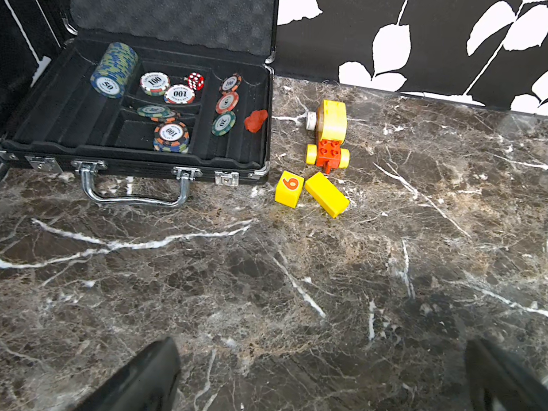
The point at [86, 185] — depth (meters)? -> Looks like 0.366 meters.
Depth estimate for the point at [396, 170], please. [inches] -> About 16.9 inches from the camera.
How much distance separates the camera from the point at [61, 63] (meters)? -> 0.445 meters, roughly.
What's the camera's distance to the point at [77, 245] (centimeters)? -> The depth is 34.8 centimeters.
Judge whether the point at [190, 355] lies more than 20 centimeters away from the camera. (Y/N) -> Y
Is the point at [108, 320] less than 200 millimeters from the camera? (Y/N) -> N
